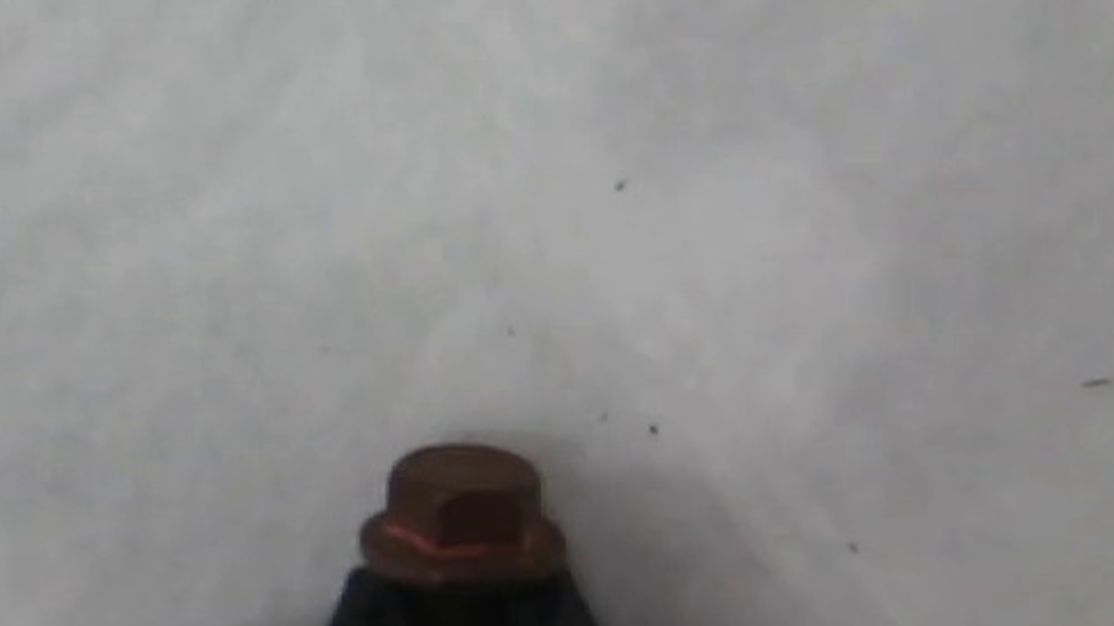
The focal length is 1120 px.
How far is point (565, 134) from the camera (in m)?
0.12
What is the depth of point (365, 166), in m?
0.12
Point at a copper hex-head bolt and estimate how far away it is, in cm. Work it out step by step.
Location: (466, 523)
Edges: (379, 515), (544, 515)
Span in the image = 544 - 379 = 165 px
Physical span ≈ 1.6 cm
Distance from the camera = focal length * physical span / span in the image = 1120 * 1.6 / 165 = 10.9 cm
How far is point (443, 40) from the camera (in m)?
0.11
